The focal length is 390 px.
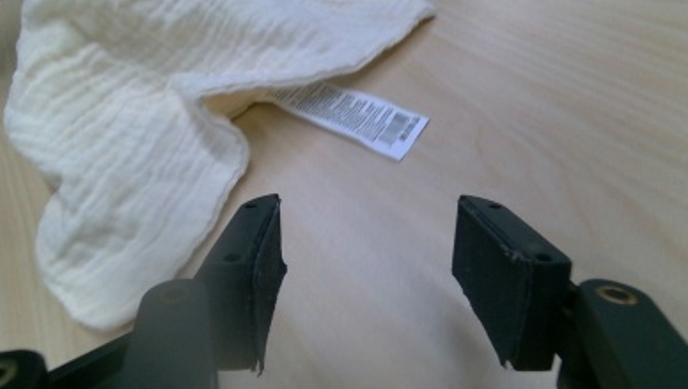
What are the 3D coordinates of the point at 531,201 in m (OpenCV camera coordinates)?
(0.071, 0.003, 0.148)

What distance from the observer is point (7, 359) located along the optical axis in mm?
51

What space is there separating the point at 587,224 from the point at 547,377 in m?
0.056

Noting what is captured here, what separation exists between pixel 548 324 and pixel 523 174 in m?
0.095

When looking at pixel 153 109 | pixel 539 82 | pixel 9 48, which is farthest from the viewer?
pixel 9 48

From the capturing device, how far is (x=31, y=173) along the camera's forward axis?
22.4 centimetres

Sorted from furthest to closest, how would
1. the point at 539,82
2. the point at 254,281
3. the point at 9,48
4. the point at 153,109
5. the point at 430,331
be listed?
the point at 9,48 → the point at 153,109 → the point at 539,82 → the point at 430,331 → the point at 254,281

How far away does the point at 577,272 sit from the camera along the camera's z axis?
0.130m

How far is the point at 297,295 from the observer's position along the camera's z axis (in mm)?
145

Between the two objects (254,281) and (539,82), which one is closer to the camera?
(254,281)

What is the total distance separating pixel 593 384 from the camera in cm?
6.2

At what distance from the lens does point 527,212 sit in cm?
14.6

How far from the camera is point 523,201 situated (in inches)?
5.84

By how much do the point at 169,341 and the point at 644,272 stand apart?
14.2cm

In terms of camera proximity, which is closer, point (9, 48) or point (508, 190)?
point (508, 190)

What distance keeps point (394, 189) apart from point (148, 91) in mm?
161

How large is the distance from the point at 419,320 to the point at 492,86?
0.117 metres

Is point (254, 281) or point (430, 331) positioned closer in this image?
point (254, 281)

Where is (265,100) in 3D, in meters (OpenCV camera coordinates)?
(-0.044, -0.052, 0.213)

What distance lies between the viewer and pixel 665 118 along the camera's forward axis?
15.6 centimetres

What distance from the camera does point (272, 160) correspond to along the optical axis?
18.7 cm

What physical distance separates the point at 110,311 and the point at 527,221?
0.561ft

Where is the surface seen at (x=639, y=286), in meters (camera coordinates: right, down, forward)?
(0.094, 0.029, 0.124)
